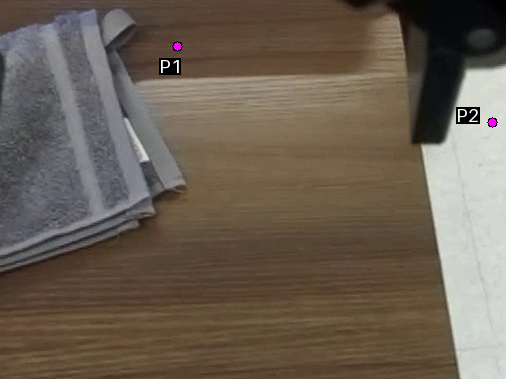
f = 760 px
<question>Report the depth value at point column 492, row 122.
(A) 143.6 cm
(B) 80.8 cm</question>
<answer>(A) 143.6 cm</answer>
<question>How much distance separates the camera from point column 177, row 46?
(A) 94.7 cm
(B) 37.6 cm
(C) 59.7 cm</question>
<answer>(C) 59.7 cm</answer>
